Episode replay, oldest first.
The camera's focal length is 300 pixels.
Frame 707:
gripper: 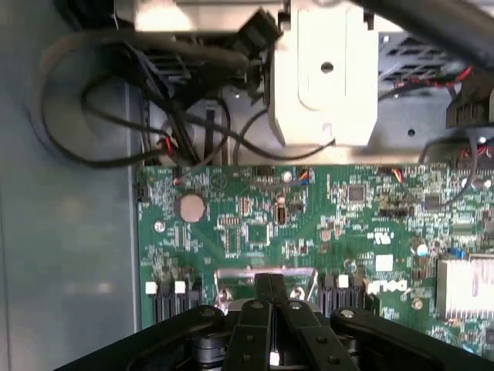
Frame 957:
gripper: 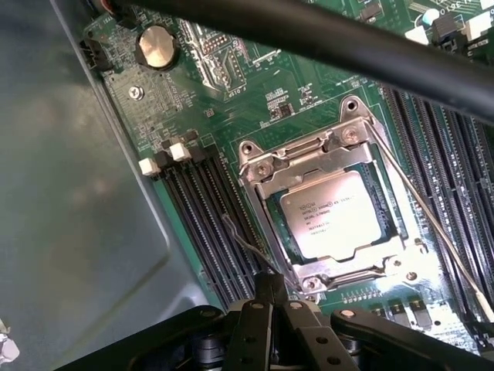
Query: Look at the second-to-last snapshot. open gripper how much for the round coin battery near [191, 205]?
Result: The real-world width of the round coin battery near [191, 205] is close to 2.2 centimeters.
